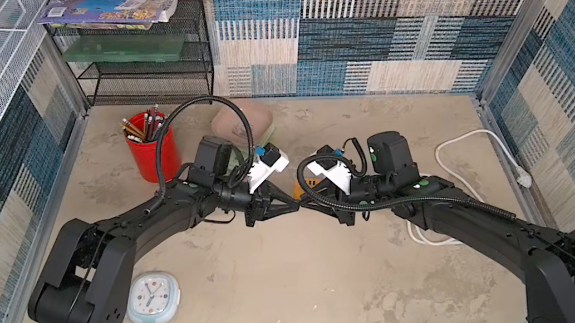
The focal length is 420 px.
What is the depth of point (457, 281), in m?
0.894
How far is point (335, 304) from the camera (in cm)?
86.8
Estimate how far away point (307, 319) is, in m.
0.846
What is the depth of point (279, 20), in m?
1.081
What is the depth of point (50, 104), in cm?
111.5
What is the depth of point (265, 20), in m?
1.080
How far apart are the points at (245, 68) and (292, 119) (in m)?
0.196
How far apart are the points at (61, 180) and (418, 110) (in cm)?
100.7
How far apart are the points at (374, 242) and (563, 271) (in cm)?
51.5
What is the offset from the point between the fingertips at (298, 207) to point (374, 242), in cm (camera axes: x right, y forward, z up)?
18.2, 13.4, -10.1
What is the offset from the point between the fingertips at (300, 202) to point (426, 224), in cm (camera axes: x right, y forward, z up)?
17.8, -17.8, -0.8
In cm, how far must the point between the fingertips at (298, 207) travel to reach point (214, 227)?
25.5
